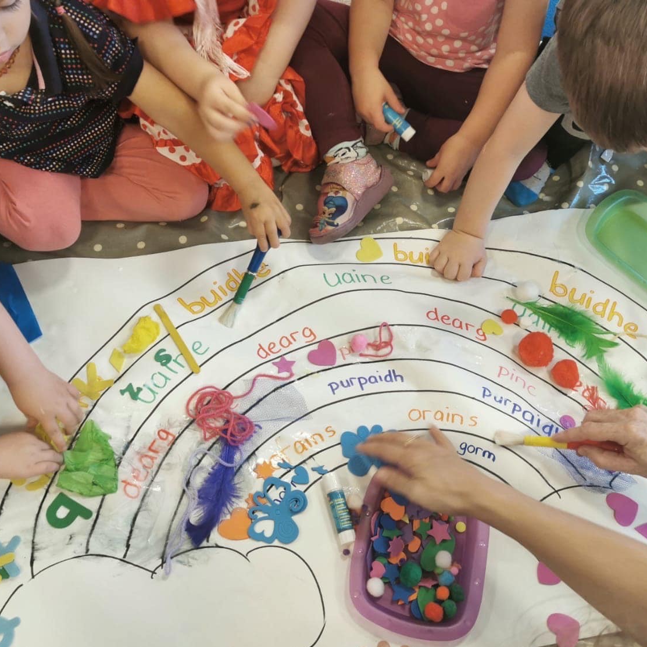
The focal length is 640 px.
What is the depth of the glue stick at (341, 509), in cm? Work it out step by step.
Endpoints: (329, 473), (350, 554)
True size ≈ 9.7 cm
Apparent size = √((350 − 329)² + (554 − 473)²) = 84 px
Depth = focal length × true size / apparent size = 640 × 9.7 / 84 = 73.9 cm
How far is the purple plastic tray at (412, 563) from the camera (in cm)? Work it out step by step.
Endpoints: (354, 546), (483, 589)
True size ≈ 15.4 cm
Apparent size = √((483 − 354)² + (589 − 546)²) = 136 px
Depth = focal length × true size / apparent size = 640 × 15.4 / 136 = 72.5 cm
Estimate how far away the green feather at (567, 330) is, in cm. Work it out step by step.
Endpoints: (518, 300), (597, 358)
True size ≈ 13.0 cm
Apparent size = √((597 − 518)² + (358 − 300)²) = 98 px
Depth = focal length × true size / apparent size = 640 × 13.0 / 98 = 84.9 cm
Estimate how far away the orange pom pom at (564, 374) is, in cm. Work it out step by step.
Endpoints: (565, 359), (565, 389)
True size ≈ 3.8 cm
Apparent size = 389 − 359 = 30 px
Depth = focal length × true size / apparent size = 640 × 3.8 / 30 = 81.1 cm
